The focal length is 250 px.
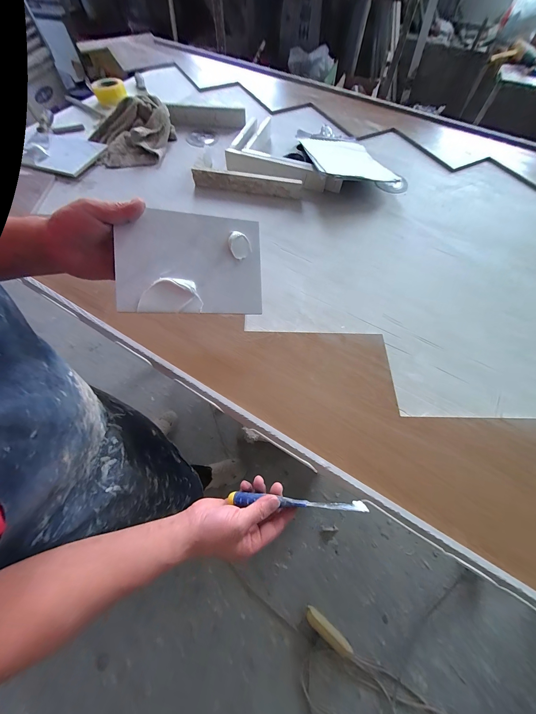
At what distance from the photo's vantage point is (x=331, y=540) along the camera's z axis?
109.3 centimetres

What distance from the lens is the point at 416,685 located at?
91.3 cm

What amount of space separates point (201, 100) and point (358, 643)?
2.206 meters

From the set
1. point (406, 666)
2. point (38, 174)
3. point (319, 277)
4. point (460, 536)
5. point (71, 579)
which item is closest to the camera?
point (71, 579)

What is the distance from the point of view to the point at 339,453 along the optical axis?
0.403m

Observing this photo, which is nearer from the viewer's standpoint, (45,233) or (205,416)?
(45,233)

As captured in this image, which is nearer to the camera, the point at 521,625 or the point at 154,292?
the point at 154,292

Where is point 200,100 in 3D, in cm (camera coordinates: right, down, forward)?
(-26.3, -100.4, 96.1)

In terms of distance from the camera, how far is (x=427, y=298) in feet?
1.820

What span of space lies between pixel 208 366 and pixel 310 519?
40.32 inches

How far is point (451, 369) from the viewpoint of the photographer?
486mm

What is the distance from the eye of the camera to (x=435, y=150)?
0.819 meters

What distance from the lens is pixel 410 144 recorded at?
2.642ft

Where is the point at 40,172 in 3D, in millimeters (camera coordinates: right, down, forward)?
(-675, -548, 732)

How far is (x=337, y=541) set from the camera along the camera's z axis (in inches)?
42.84

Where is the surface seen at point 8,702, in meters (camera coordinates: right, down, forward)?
(-1.011, 1.345, 0.958)

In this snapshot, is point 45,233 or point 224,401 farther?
point 224,401

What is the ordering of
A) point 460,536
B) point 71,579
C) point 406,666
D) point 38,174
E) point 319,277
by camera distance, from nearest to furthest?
point 71,579, point 460,536, point 319,277, point 38,174, point 406,666

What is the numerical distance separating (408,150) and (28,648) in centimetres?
131.0

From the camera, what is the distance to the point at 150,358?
0.463 m

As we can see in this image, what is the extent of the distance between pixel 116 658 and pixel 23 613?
3.840 feet

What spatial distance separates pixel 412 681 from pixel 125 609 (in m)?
1.123

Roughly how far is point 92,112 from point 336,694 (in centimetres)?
229.4
